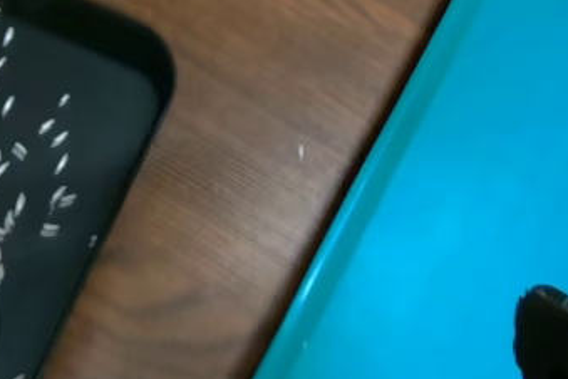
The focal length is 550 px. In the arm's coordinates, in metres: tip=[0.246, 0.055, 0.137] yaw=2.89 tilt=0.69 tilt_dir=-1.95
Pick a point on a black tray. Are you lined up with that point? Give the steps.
Black tray: pixel (84, 54)
Where the gripper would land if lowered vertically: (222, 268)
Gap right in the picture: about -0.065 m
Gap up in the picture: about 0.094 m
Picture right, in the arm's axes = (cos(yaw), sin(yaw)) = (cos(2.89), sin(2.89)) = (-0.969, 0.249)
Picture up, in the arm's axes = (-sin(yaw), cos(yaw)) = (-0.249, -0.969)
Move = gap right * picture right + gap up * picture up = -0.065 * (-0.969, 0.249) + 0.094 * (-0.249, -0.969) = (0.040, -0.107) m
New position = tip + move = (0.246, 0.055) + (0.040, -0.107) = (0.286, -0.052) m
Length of the move = sqrt(0.040^2 + (-0.107)^2) = 0.114 m
Lined up (within 0.02 m)? 0.114 >= 0.02, so no
